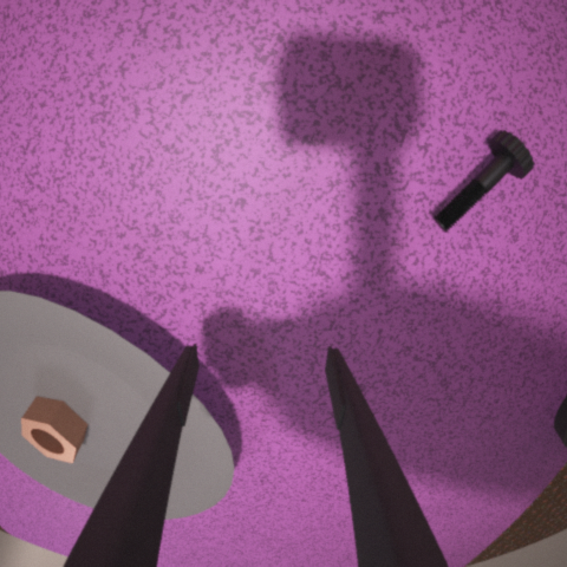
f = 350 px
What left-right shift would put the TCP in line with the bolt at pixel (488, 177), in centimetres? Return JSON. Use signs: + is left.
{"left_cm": -8}
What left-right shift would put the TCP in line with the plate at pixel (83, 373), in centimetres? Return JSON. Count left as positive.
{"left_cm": 10}
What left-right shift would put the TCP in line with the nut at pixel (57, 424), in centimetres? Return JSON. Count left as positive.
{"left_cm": 12}
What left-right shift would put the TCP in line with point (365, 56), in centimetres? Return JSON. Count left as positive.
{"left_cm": -4}
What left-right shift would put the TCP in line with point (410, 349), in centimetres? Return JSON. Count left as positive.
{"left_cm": -7}
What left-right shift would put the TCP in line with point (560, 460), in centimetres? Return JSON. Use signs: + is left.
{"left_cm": -28}
